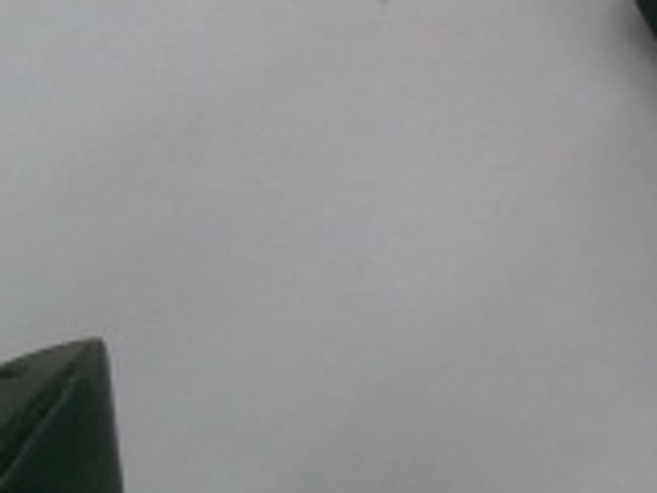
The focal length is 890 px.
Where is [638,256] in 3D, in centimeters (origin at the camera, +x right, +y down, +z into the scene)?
(7.0, 0.2, 19.7)

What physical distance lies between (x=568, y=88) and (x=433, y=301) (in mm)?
75

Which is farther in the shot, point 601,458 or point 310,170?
point 310,170

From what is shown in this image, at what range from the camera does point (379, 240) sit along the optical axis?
19.8 centimetres

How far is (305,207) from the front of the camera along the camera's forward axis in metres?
0.202

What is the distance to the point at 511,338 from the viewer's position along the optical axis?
18.4 cm

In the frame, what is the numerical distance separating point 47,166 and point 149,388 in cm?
6.1

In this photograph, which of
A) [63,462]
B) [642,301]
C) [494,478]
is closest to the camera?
[63,462]

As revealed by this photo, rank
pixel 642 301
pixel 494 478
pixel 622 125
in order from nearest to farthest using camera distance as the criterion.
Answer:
1. pixel 494 478
2. pixel 642 301
3. pixel 622 125

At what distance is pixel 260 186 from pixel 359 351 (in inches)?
1.86

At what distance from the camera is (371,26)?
23.6cm

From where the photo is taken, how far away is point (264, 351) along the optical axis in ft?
0.595

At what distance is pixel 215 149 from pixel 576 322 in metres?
0.091

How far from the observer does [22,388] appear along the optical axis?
0.086 metres

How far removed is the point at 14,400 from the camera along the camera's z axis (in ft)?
0.272

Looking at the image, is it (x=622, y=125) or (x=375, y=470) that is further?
(x=622, y=125)

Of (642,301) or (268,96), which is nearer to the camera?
(642,301)

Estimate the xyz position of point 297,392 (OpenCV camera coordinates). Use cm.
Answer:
(-0.6, 2.9, 17.6)

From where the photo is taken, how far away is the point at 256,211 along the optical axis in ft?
0.661

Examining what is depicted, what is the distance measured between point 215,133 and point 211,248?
0.033 m

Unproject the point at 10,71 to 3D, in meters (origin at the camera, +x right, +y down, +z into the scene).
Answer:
(-0.075, -0.041, 0.223)

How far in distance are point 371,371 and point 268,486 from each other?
31 millimetres

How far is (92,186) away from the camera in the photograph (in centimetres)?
20.4
